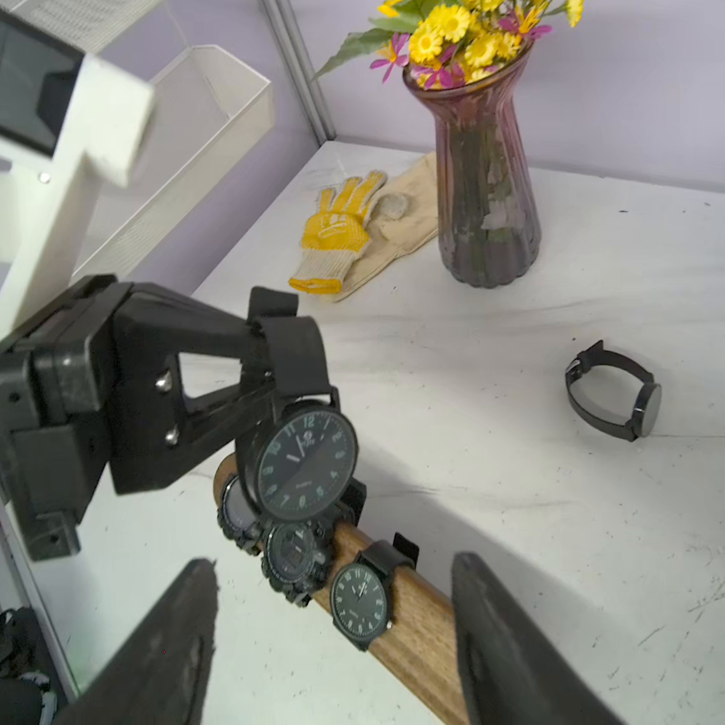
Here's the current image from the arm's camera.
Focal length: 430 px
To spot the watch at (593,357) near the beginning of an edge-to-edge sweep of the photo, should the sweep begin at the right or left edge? right
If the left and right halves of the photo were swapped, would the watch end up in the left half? yes
